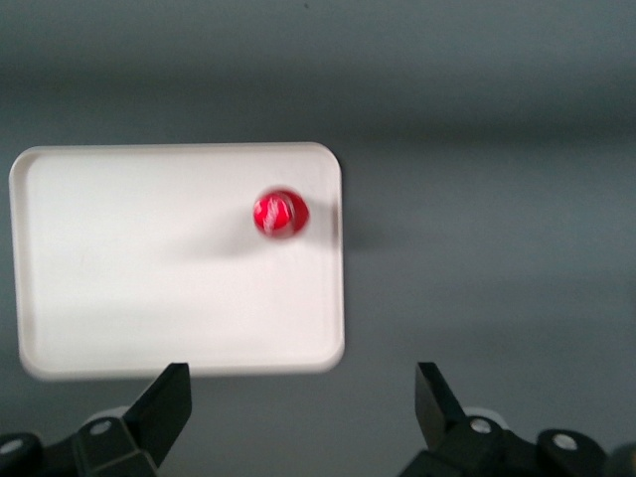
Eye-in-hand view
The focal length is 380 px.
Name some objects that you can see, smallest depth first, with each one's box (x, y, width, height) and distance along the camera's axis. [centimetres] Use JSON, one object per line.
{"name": "red ball", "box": [253, 189, 56, 49], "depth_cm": 38.5}
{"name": "white rectangular tray", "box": [10, 143, 334, 236], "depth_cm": 45.0}

